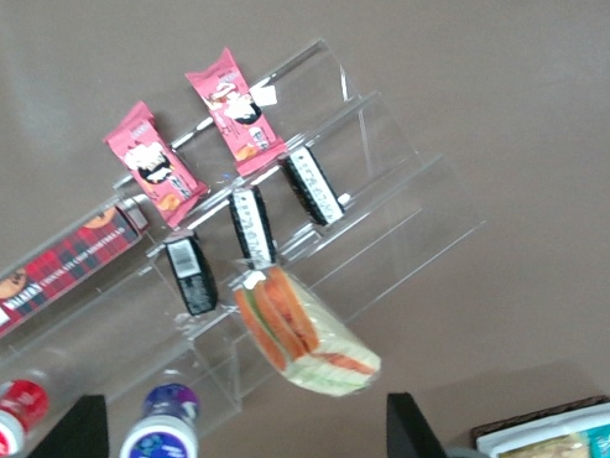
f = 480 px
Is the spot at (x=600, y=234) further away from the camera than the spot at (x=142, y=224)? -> yes
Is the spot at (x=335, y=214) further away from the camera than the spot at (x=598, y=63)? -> no
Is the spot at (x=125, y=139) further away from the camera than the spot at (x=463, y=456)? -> yes
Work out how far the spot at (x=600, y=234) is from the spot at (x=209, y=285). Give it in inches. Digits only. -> 20.3
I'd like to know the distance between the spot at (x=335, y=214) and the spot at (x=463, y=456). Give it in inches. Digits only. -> 13.6
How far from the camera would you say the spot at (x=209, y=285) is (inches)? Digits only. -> 17.2
